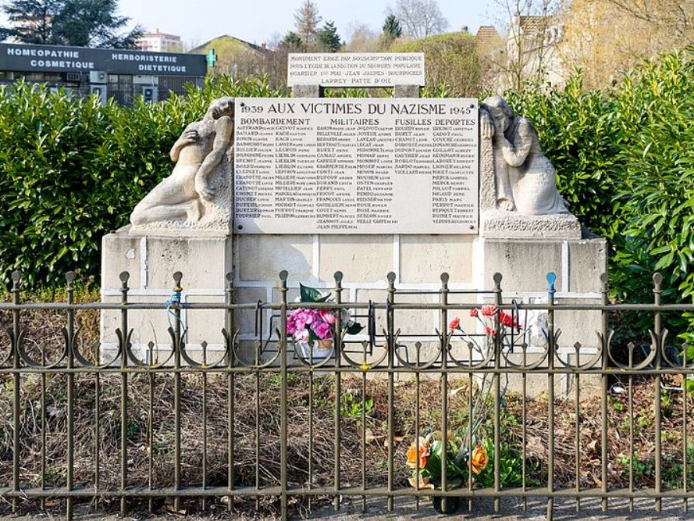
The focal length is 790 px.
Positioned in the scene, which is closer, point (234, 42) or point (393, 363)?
point (393, 363)

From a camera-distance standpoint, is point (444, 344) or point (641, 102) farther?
point (641, 102)

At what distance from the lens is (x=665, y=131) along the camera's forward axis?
6341 mm

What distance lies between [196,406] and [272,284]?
136cm

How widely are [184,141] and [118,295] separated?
1.23 meters

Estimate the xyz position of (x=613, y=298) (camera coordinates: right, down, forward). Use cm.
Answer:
(236, 34, 705)

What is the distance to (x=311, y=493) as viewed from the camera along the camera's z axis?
3.85 m

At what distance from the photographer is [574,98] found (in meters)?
7.79

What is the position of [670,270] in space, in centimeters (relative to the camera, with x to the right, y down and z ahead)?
(245, 8, 604)

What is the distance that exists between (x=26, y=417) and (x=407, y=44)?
85.9 feet

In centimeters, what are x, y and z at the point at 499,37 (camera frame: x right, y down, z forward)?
(492, -722, 2567)

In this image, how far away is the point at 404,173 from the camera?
233 inches

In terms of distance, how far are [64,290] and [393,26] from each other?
47.6 meters

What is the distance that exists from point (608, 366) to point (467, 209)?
2295 millimetres

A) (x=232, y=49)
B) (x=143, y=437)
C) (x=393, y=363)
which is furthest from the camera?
(x=232, y=49)

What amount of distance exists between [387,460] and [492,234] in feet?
7.06

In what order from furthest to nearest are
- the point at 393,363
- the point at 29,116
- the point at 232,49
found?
the point at 232,49 → the point at 29,116 → the point at 393,363

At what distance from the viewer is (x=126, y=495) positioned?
385 centimetres

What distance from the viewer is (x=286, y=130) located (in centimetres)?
591

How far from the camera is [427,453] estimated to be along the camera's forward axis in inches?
155

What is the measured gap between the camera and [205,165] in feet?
19.1

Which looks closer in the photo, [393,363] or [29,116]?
[393,363]

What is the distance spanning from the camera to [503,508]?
4073 mm
